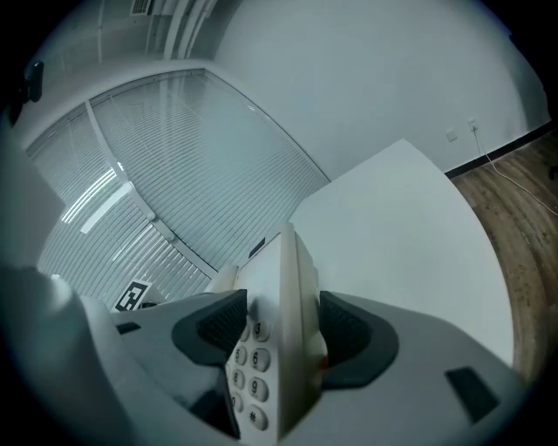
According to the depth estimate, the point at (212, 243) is 48 cm from the camera.
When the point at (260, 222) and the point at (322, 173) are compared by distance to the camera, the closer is the point at (260, 222).
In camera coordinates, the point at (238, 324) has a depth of 8 cm.
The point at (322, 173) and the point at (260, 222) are 71 cm apart.
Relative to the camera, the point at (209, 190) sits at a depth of 52 cm.
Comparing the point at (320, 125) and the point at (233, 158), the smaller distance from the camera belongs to the point at (233, 158).
